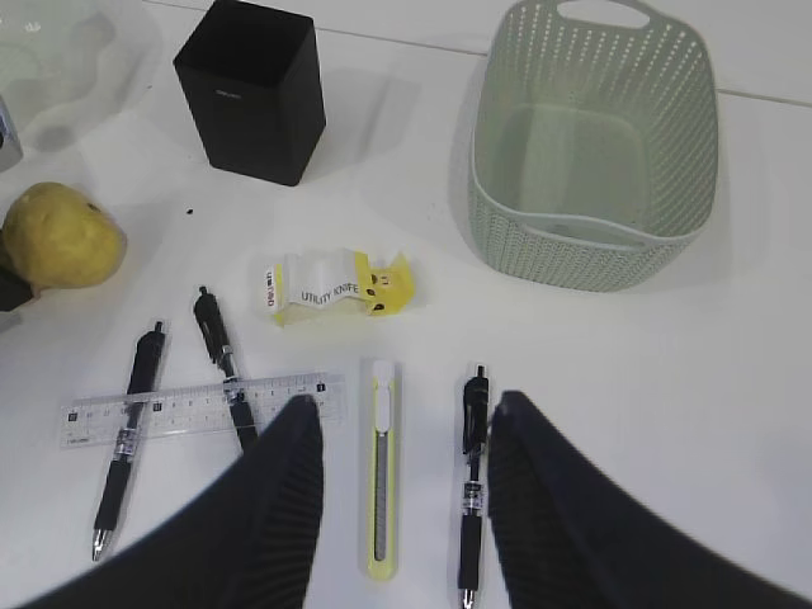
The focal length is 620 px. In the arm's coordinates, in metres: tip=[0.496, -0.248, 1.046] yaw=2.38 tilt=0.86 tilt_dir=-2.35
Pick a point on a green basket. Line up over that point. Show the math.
Green basket: at (596, 142)
Where the gripper would land: (387, 516)
Gap right in the image ~ 0.175 m
Gap up in the image ~ 0.289 m
Image right, in the arm's axes = (cos(yaw), sin(yaw)) = (cos(2.38), sin(2.38)) = (-0.724, 0.690)
Image up, in the arm's axes = (-sin(yaw), cos(yaw)) = (-0.690, -0.724)
Move = gap right * image right + gap up * image up = 0.175 * (-0.724, 0.690) + 0.289 * (-0.690, -0.724) = (-0.326, -0.088) m
New position = tip + move = (0.496, -0.248) + (-0.326, -0.088) = (0.170, -0.336) m
Length of the move = sqrt((-0.326)**2 + (-0.088)**2) = 0.338 m
Lined up already (within 0.02 m)? 0.338 >= 0.02, so no
